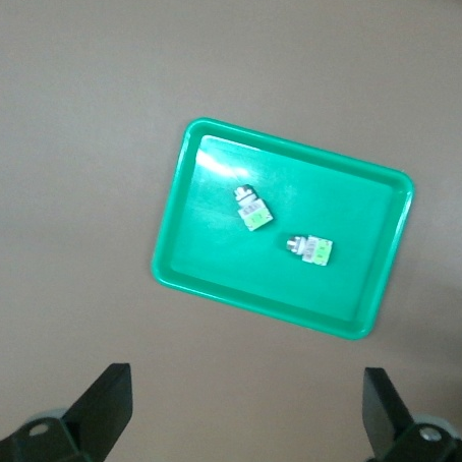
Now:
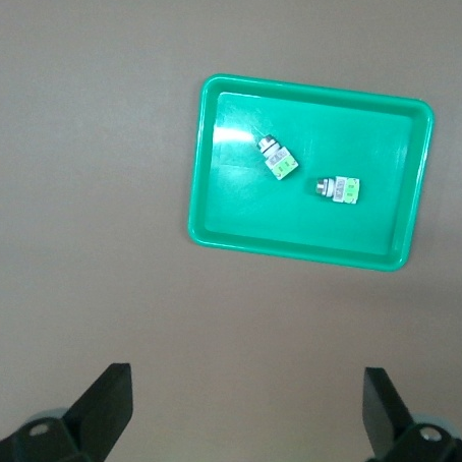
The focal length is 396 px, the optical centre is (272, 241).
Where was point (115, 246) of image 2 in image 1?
[76, 272]
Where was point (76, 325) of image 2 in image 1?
[22, 347]
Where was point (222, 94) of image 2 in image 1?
[206, 137]
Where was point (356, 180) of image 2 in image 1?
[329, 242]
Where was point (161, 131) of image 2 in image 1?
[140, 164]
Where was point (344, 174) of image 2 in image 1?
[317, 234]
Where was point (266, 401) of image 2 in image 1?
[207, 456]
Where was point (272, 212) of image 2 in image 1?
[240, 261]
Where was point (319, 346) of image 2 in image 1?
[269, 406]
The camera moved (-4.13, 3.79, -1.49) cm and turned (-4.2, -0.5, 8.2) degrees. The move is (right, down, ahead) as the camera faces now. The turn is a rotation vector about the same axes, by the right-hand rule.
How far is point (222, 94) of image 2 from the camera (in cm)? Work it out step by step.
Match in image 1: (206, 137)
Lens distortion: small
Corrected for the turn = (206, 137) rotated by (4.2, 0.5, -8.2) degrees = (192, 116)
Parallax in x = 192 - 222 = -30 px
Pixels from centre = 192 - 272 = -80 px
Depth = (focal length * move right - pixels from centre * move ahead) / parallax = (396 * (-4.13) - (-80) * (-1.49)) / (-30) = (-1635.48 - 119.2) / (-30) = -1754.68 / (-30) = 58.5 cm
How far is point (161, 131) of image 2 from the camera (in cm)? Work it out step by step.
Match in image 1: (140, 164)
Lens distortion: small
Corrected for the turn = (140, 164) rotated by (4.2, 0.5, -8.2) degrees = (130, 154)
Parallax in x = 130 - 161 = -31 px
Pixels from centre = 130 - 272 = -142 px
Depth = (focal length * move right - pixels from centre * move ahead) / parallax = (396 * (-4.13) - (-142) * (-1.49)) / (-31) = (-1635.48 - 211.58) / (-31) = -1847.06 / (-31) = 59.6 cm
